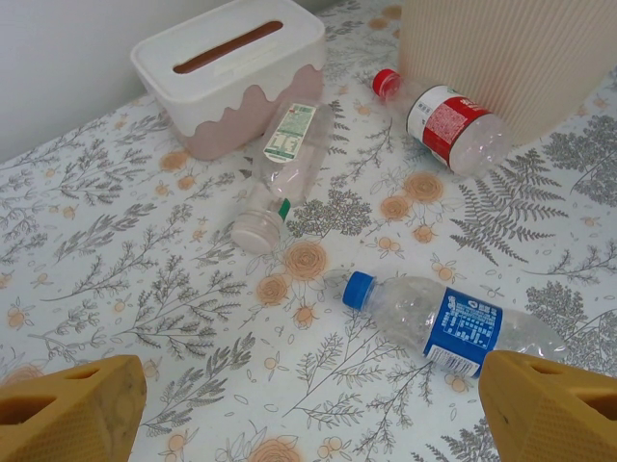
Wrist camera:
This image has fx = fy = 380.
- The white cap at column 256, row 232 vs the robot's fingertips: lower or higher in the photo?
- In the photo, the white cap at column 256, row 232 appears higher than the robot's fingertips.
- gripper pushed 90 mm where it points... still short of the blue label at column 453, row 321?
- Yep.
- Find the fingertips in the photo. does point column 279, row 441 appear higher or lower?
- Point column 279, row 441 is lower in the photo.
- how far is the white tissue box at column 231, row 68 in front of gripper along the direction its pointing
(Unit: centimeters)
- It's 33.6 cm.
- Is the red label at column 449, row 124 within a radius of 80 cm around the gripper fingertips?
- Yep.
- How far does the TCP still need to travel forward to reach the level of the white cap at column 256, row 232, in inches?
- I'd say 9.1 in.
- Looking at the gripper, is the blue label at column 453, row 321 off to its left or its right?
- Right, judging by the image.
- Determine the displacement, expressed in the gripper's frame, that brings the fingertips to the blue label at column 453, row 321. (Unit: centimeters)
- In the end effector's own frame, reaching the blue label at column 453, row 321 takes a move of 10.1 cm right, 10.0 cm down and 14.4 cm forward.
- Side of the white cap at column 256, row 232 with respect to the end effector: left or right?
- Left, judging by the image.
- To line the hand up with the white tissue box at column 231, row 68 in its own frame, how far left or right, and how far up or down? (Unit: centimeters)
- The gripper should go 7.7 cm left and 5.7 cm up.
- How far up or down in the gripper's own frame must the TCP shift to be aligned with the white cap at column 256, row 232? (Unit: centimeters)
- In the end effector's frame, the vertical correction needed to align with the white cap at column 256, row 232 is 7.2 cm down.
